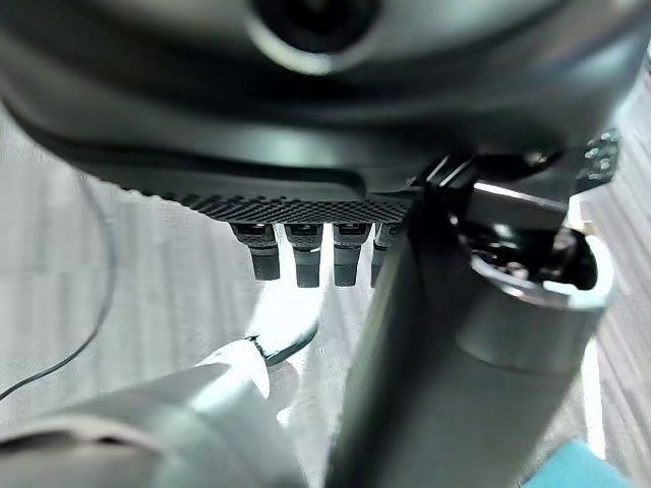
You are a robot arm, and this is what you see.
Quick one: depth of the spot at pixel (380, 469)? 8.4 centimeters
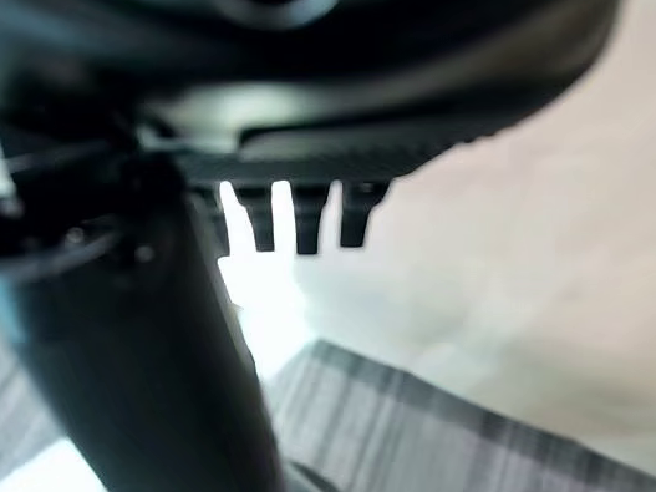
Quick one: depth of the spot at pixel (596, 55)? 6.0 centimeters
